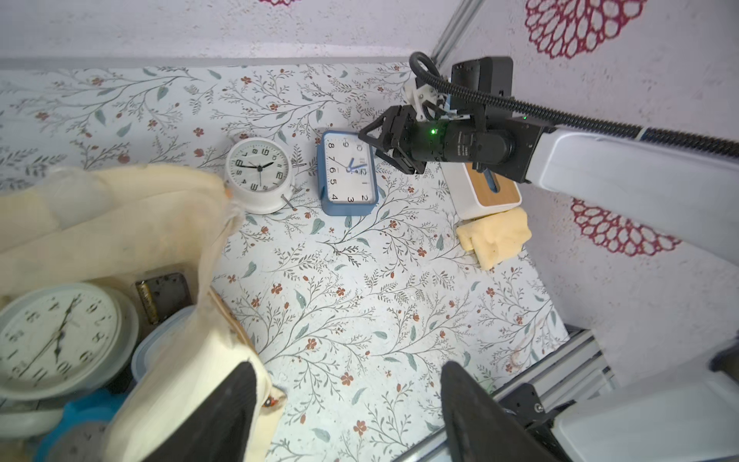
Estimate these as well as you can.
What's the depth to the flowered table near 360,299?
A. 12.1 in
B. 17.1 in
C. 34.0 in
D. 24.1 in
B. 17.1 in
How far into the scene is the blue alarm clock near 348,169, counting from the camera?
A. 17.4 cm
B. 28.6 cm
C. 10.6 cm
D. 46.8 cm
D. 46.8 cm
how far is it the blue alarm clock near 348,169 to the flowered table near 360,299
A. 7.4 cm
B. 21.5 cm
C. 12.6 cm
B. 21.5 cm
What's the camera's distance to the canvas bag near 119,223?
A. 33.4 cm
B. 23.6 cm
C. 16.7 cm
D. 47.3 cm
B. 23.6 cm
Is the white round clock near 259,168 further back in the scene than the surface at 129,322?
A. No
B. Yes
B. Yes
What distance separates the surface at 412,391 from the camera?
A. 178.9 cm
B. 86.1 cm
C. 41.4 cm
C. 41.4 cm
